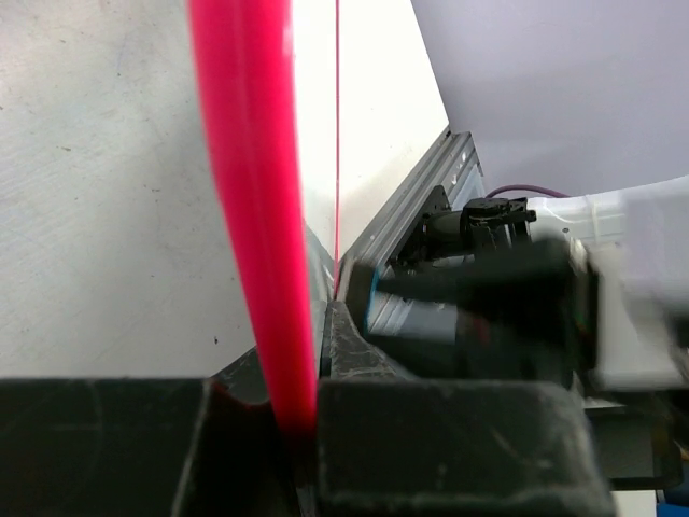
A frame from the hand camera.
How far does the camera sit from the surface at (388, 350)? About 9.0 in.
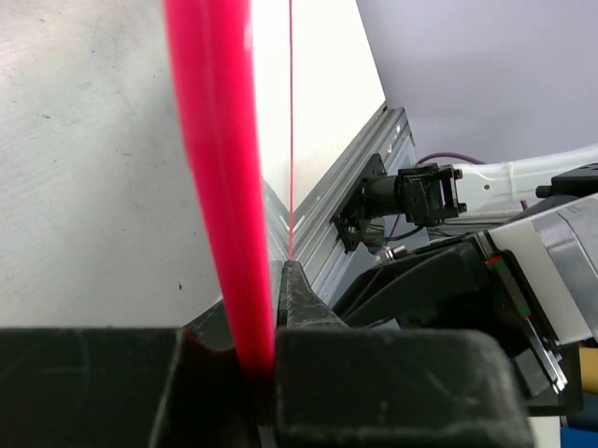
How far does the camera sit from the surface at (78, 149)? About 9.9 in.
